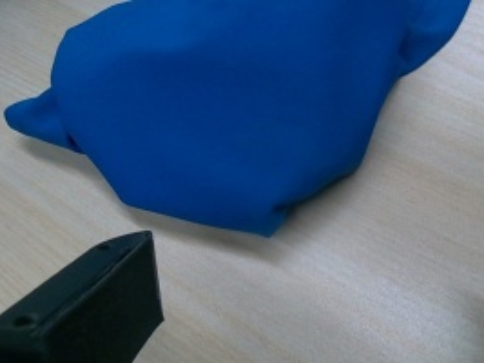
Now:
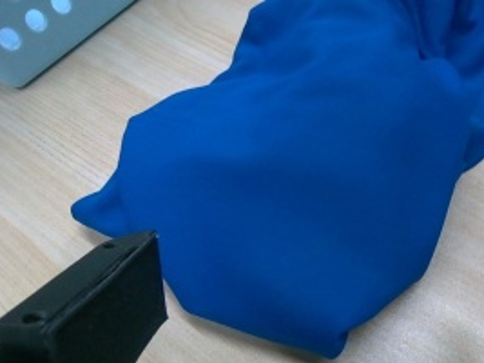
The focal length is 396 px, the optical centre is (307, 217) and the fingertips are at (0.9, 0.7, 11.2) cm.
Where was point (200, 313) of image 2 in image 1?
[137, 202]
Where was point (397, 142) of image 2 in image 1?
[331, 27]
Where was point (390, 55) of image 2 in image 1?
out of view
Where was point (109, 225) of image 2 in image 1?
[46, 129]
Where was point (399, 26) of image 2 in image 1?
out of view
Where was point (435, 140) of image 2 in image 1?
[370, 27]
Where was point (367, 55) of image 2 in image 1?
out of view
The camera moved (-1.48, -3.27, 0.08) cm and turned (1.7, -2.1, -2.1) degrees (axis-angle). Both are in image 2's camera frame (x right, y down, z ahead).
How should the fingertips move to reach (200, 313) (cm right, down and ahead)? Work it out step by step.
Same point in image 1: (137, 202)
Lens distortion: small
With the camera's turn undone = (137, 202) rotated by (-1.7, 2.1, 2.1) degrees = (155, 208)
Disparity in y = 208 - 313 = -105 px
Pixels from centre = 208 - 217 = -9 px
Depth = (focal length * move down - pixels from centre * move ahead) / disparity = (396 * (-3.27) - (-9) * 0.08) / (-105) = (-1294.92 - (-0.72)) / (-105) = -1294.2 / (-105) = 12.3 cm
Right of the camera = (x - centre x) * depth / focal length = (200 - 307) * 12.3 / 396 = -3.3 cm
Down from the camera = (y - centre y) * depth / focal length = (313 - 217) * 12.3 / 396 = 3.0 cm
From the fingertips = (right, down, depth) - fingertips = (-3.3, 3.0, 12.3) - (0.9, 0.7, 11.2) = (-4.2, 2.3, 1.1) cm
Between the fingers? no
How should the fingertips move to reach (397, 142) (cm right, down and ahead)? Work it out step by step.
Same point in image 1: (331, 27)
Lens distortion: small
With the camera's turn undone = (331, 27) rotated by (-1.7, 2.1, 2.1) degrees = (352, 42)
Disparity in y = 42 - 142 = -100 px
Pixels from centre = 42 - 217 = -175 px
Depth = (focal length * move down - pixels from centre * move ahead) / disparity = (396 * (-3.27) - (-175) * 0.08) / (-100) = (-1294.92 - (-14)) / (-100) = -1280.92 / (-100) = 12.8 cm
Right of the camera = (x - centre x) * depth / focal length = (397 - 307) * 12.8 / 396 = 2.9 cm
Down from the camera = (y - centre y) * depth / focal length = (142 - 217) * 12.8 / 396 = -2.4 cm
From the fingertips = (right, down, depth) - fingertips = (2.9, -2.4, 12.8) - (0.9, 0.7, 11.2) = (2.0, -3.1, 1.6) cm
Between the fingers? no
